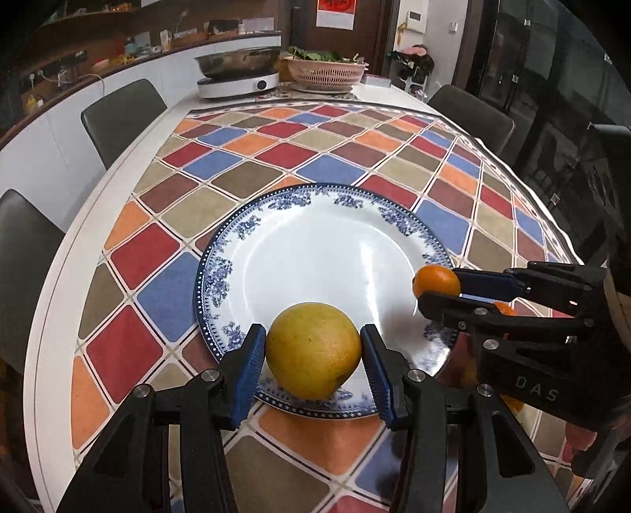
From the viewpoint of this photo, pixel x=471, y=285 is 143 mm away.
Pixel x=122, y=259 is at a depth of 199 mm.
For pixel x=488, y=173 versus pixel x=203, y=301, closer to the camera is pixel x=203, y=301.
The camera is separated from pixel x=441, y=222 by 254 mm.
From where the picture was taken, pixel x=378, y=322 is about 175 mm away.
Pixel x=121, y=156 sits 352 mm from the camera.
